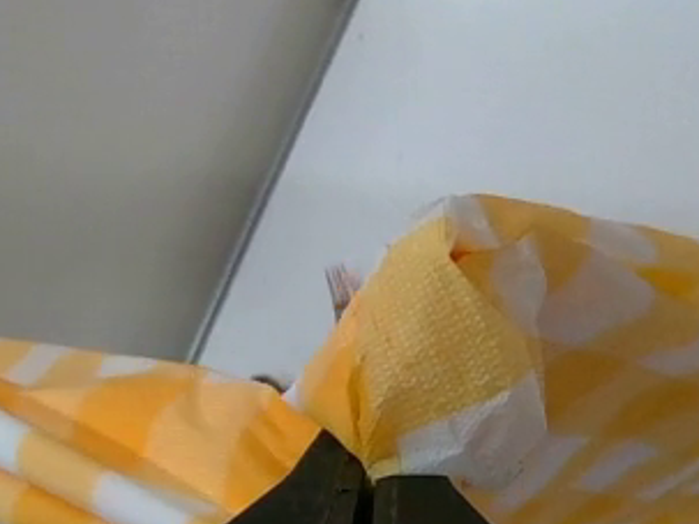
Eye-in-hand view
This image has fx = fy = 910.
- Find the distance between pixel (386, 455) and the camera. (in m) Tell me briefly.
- Roughly 0.116 m.
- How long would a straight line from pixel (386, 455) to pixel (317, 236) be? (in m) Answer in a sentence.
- It comes to 0.773 m.
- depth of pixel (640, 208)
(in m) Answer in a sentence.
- It's roughly 0.661 m from the lens.
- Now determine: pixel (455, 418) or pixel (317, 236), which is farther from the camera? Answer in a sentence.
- Pixel (317, 236) is further away.
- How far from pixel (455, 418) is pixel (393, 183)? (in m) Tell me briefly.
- About 0.731 m.
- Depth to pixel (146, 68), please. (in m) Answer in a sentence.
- The depth is 0.925 m.
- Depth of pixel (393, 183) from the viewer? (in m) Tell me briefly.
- Estimated at 0.848 m.
